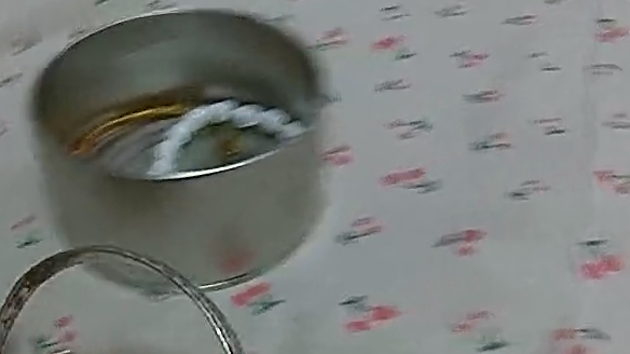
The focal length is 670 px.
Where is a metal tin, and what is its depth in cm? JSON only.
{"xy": [226, 214], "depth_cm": 19.7}
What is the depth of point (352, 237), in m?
0.216
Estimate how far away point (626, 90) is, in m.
0.245
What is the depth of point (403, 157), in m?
0.241
